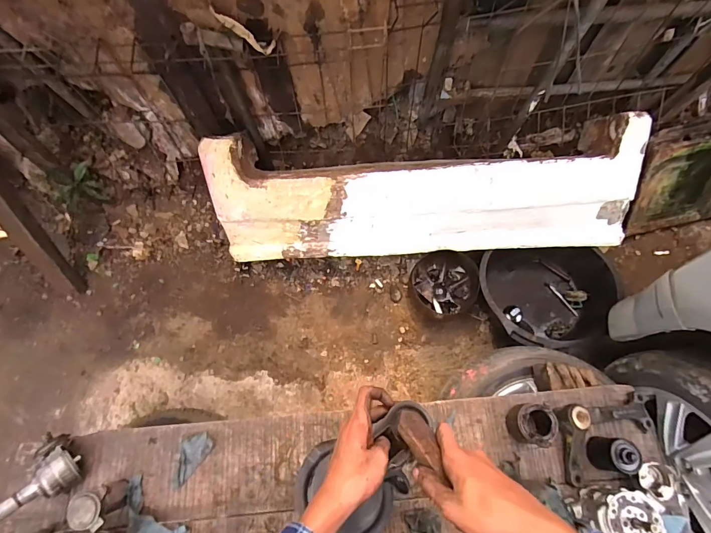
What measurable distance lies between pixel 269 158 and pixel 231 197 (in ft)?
0.830

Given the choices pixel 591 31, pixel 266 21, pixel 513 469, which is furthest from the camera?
pixel 591 31

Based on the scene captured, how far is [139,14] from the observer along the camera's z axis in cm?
87.4

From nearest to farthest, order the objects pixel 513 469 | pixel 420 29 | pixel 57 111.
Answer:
pixel 513 469
pixel 420 29
pixel 57 111

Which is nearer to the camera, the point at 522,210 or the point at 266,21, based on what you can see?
the point at 266,21

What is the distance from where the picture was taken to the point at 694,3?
3.373ft

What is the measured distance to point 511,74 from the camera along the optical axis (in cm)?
129.9

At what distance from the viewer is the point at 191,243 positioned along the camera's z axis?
1.458m

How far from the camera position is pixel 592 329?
1.323 m

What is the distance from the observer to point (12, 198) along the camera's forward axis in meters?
1.092

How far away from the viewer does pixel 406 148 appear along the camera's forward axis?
143.6 centimetres

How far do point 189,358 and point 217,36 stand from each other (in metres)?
0.989

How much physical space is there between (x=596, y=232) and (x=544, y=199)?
233mm

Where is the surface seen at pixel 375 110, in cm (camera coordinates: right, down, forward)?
(7.0, -55.2, 134.3)

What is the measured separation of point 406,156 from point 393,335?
690mm

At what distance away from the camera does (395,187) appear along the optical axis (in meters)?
1.173

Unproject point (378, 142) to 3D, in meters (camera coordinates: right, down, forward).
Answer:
(0.086, -0.468, 1.421)

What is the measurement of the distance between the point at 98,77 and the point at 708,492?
6.199 feet

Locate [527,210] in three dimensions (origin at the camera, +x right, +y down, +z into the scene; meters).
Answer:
(0.567, -0.186, 1.249)

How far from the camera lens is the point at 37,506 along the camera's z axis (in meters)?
0.706

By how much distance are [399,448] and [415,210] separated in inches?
35.01

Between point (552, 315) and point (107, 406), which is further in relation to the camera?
point (552, 315)
